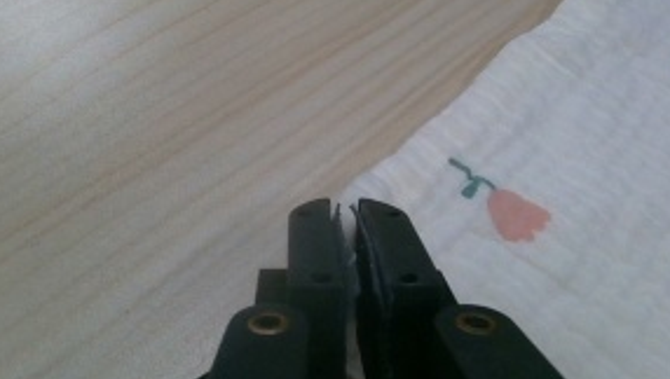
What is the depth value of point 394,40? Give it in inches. 6.4 inches.
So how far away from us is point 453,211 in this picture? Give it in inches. 5.0 inches.
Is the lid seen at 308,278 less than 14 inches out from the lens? Not in frame.
